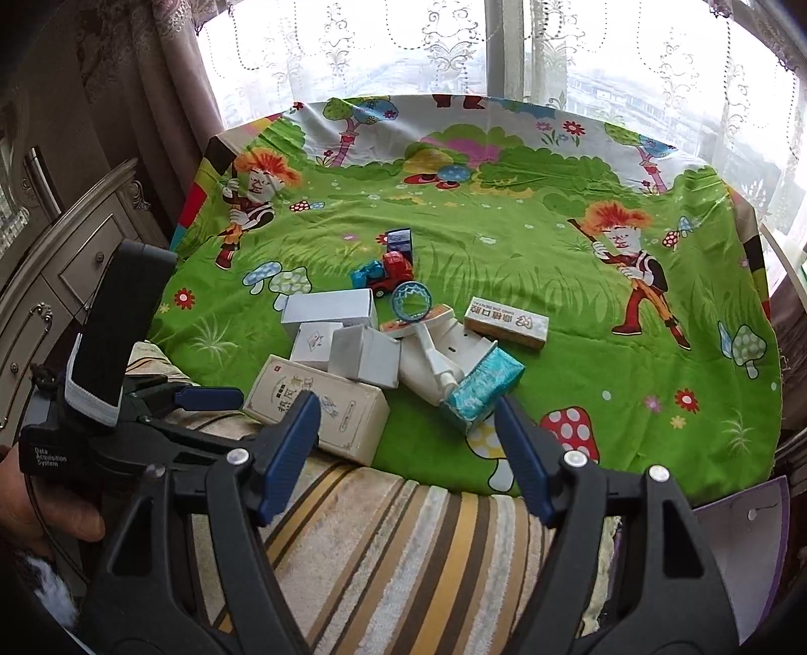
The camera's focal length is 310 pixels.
[request] How long is the tan box located at (507, 322) physically (mm)? Reply in plain English.
[reply] It comes to about 80 mm.
[request] Which is closest to the camera between the tan box located at (507, 322) and the teal pack located at (481, 385)? Reply in plain English.
[reply] The teal pack is closest.
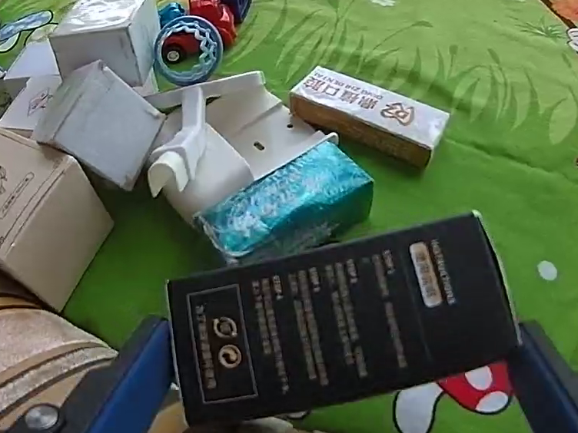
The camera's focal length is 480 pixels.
[request] How long is the gold-and-white long box located at (371, 114) physically (mm)? Reply in plain English.
[reply] It comes to about 81 mm.
[request] Which is closest to the camera between the cream box located at (10, 206) and the gold-and-white long box located at (371, 114)? Reply in plain English.
[reply] The cream box is closest.
